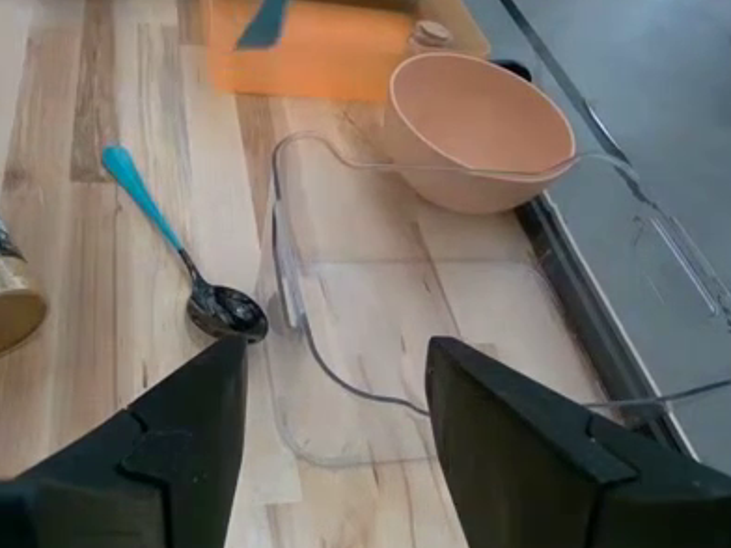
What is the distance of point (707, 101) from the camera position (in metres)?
2.735

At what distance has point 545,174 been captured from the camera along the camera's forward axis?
45.3cm

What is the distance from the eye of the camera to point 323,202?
471mm

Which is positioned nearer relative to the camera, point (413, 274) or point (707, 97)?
point (413, 274)

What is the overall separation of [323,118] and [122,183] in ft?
0.641

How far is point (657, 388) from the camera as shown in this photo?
42.6 cm

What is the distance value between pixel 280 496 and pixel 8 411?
0.152 meters

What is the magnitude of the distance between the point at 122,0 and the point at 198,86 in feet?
0.472

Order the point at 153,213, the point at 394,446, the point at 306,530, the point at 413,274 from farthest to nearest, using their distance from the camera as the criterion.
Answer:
1. the point at 413,274
2. the point at 153,213
3. the point at 394,446
4. the point at 306,530

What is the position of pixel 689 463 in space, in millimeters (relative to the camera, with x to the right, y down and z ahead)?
(34, 20, 69)

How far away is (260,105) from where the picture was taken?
51.9 centimetres

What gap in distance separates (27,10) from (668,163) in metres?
2.313

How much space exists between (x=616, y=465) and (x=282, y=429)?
0.983 ft

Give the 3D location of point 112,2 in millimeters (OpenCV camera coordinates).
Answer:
(-242, -261, 546)

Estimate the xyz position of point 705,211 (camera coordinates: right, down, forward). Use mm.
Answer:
(1146, -216, 2228)

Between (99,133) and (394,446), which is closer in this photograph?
(394,446)

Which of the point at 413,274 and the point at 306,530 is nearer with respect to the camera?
the point at 306,530

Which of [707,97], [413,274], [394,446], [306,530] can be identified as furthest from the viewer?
[707,97]

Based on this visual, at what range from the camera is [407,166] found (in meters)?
0.466

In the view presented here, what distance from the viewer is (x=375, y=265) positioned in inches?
17.66

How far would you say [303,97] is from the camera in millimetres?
544

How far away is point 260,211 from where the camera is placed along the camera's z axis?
44.5 centimetres

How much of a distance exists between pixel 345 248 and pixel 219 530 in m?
0.369
